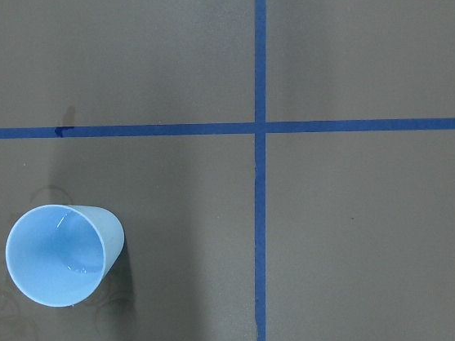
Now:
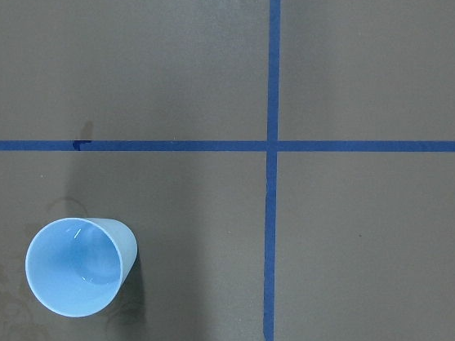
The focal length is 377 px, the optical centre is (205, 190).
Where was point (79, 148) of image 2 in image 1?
[62, 134]
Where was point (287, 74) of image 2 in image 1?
[275, 53]
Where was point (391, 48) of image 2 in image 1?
[382, 23]
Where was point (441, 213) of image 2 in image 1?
[435, 193]
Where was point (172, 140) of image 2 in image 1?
[157, 124]
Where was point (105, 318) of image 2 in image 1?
[94, 308]
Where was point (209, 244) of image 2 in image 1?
[198, 230]
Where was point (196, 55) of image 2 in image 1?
[180, 35]
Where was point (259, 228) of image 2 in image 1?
[248, 212]
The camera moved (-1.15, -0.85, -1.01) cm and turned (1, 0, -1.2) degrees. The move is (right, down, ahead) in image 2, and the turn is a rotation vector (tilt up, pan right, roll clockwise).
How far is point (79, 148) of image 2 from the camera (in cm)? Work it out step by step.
In image 1: (62, 134)
Lens distortion: small
Corrected for the turn = (62, 134) rotated by (-1, 0, 1.2) degrees = (63, 138)
Disparity in x = 63 - 79 = -16 px
Pixels from centre = 63 - 205 = -142 px
Depth = (focal length * move right - pixels from centre * move ahead) / disparity = (377 * (-1.15) - (-142) * (-1.01)) / (-16) = (-433.55 - 143.42) / (-16) = -576.97 / (-16) = 36.1 cm
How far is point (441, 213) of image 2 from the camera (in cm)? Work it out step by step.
In image 1: (435, 193)
Lens distortion: small
Corrected for the turn = (435, 193) rotated by (-1, 0, 1.2) degrees = (435, 204)
Disparity in y = 204 - 213 = -9 px, too small to triangulate
Depth by eye ~ 34.3 cm
